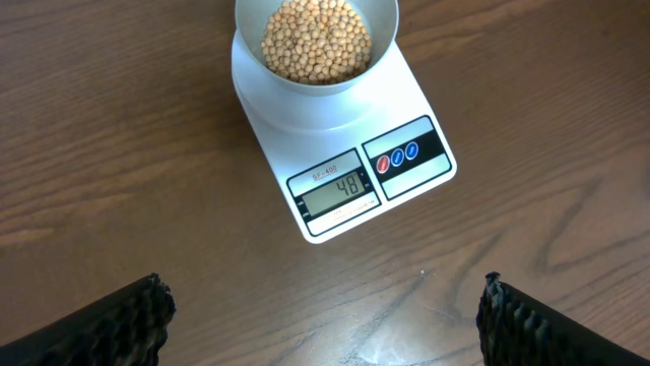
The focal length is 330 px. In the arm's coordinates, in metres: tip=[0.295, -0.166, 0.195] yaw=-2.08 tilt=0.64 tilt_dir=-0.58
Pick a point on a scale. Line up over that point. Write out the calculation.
Scale: at (345, 153)
Where the gripper would land: (314, 262)
Offset right in the picture: about 0.026 m
Offset up in the picture: about 0.095 m
Picture right, in the arm's axes = (cos(yaw), sin(yaw)) = (cos(-2.08), sin(-2.08)) = (-0.487, -0.873)
Picture up, in the arm's axes = (-sin(yaw), cos(yaw)) = (0.873, -0.487)
Move = offset right * picture right + offset up * picture up = 0.026 * (-0.487, -0.873) + 0.095 * (0.873, -0.487) = (0.070, -0.069) m
Goal = tip + move = (0.295, -0.166) + (0.070, -0.069) = (0.365, -0.235) m
Distance to move = sqrt(0.070^2 + (-0.069)^2) = 0.098 m
Lined up before the move (within 0.02 m)? 0.098 >= 0.02, so no
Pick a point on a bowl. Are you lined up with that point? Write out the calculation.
Bowl: at (316, 46)
Where the gripper would land: (314, 262)
Offset right in the picture: about -0.002 m
Offset up in the picture: about 0.172 m
Picture right, in the arm's axes = (cos(yaw), sin(yaw)) = (cos(-2.08), sin(-2.08)) = (-0.487, -0.873)
Picture up, in the arm's axes = (-sin(yaw), cos(yaw)) = (0.873, -0.487)
Move = offset right * picture right + offset up * picture up = -0.002 * (-0.487, -0.873) + 0.172 * (0.873, -0.487) = (0.151, -0.082) m
Goal = tip + move = (0.295, -0.166) + (0.151, -0.082) = (0.446, -0.248) m
Distance to move = sqrt(0.151^2 + (-0.082)^2) = 0.172 m
Lined up (within 0.02 m)? 0.172 >= 0.02, so no
